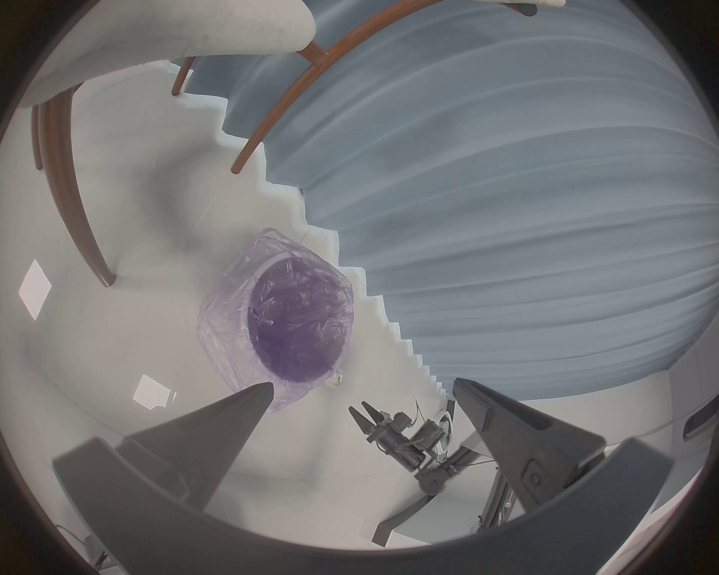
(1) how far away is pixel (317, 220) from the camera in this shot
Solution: Approximately 0.600 m.
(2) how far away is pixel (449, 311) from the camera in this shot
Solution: Approximately 0.829 m.
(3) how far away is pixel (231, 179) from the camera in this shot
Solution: Approximately 0.443 m.
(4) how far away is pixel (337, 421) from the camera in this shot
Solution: Approximately 0.653 m.
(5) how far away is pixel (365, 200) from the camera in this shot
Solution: Approximately 0.520 m.
